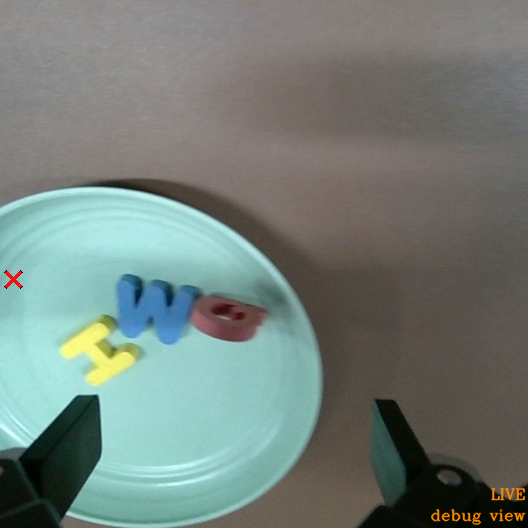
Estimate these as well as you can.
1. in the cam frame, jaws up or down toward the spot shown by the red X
up
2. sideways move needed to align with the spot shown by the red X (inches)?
left 4.7
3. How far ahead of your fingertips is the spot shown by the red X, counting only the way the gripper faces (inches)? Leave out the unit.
2.9
